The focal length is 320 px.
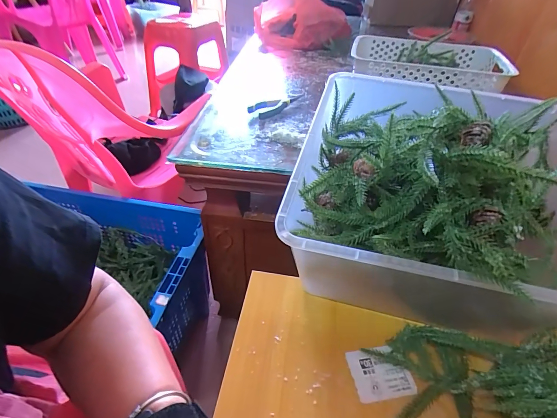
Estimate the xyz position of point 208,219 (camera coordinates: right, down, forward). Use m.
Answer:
(-0.146, 0.022, 0.671)

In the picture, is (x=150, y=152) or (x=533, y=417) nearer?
(x=533, y=417)

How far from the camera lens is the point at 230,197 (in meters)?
0.63

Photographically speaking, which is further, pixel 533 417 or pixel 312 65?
pixel 312 65

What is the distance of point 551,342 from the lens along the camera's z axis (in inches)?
10.90

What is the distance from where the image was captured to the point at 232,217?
0.66 metres

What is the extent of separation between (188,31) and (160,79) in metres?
0.32

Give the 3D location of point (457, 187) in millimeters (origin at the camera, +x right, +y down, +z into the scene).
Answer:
(155, -19, 278)

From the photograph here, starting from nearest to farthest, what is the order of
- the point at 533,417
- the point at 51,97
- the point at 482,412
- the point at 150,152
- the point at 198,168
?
1. the point at 533,417
2. the point at 482,412
3. the point at 198,168
4. the point at 51,97
5. the point at 150,152

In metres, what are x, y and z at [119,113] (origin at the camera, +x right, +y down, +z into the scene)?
(-0.303, -0.181, 0.610)

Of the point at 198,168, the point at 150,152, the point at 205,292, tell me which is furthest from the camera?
the point at 150,152

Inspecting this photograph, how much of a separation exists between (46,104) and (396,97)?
651mm

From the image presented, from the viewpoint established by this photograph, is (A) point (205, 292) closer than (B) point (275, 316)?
No

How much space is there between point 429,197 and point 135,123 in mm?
581

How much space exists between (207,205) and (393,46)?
24.12 inches

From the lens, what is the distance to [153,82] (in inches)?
70.05

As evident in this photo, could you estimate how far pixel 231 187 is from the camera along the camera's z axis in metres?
0.58

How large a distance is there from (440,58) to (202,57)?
1.61 m

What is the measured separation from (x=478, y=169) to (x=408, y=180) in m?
0.06

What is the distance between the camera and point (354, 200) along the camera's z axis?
325 millimetres

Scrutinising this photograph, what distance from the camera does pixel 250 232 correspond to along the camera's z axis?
67.1cm

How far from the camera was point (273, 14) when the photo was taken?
1.27 meters

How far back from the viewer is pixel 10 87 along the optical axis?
2.135 ft
